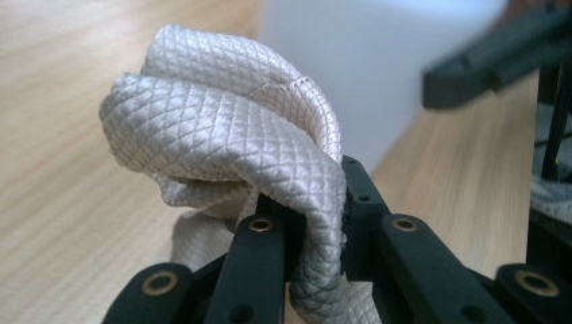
1. Which object, the bunched cream quilted cloth at (236, 142) or the spot at (35, 201), has more distance to the camera?
spot at (35, 201)
2. How far from the camera would you say the spot at (263, 157) is (centimetres)? Leave out the unit.
6.4
3. Of the two, the spot at (324, 191) and the spot at (88, 191), which one is farther back?
spot at (88, 191)
4. Camera-to-spot at (201, 23) range (centimetres)? Leave out the unit.
23.9
5. Say which is more distant from the camera: the spot at (149, 293) or the spot at (24, 222).
spot at (24, 222)
